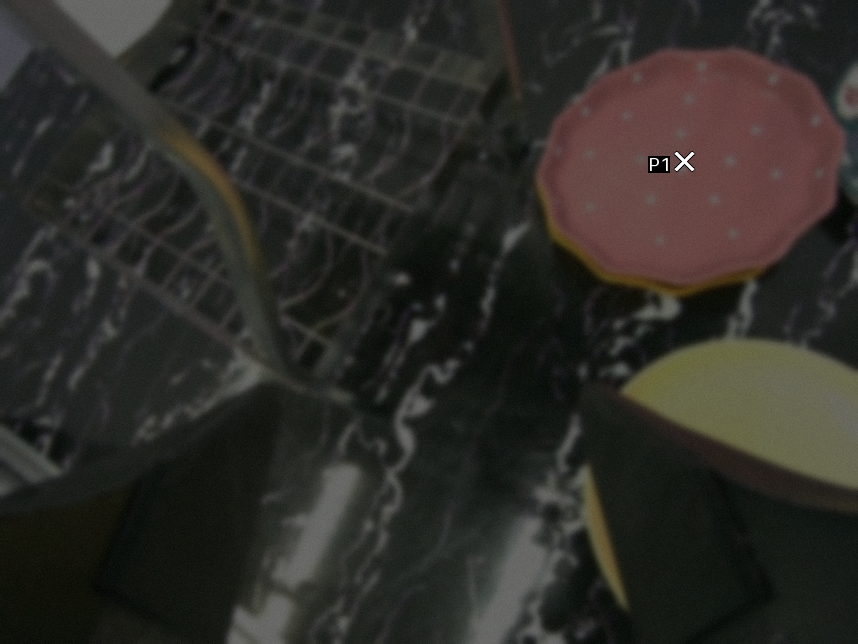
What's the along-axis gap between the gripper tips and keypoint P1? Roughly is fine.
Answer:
approximately 0.26 metres
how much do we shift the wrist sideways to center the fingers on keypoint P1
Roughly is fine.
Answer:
0.19 metres to the right
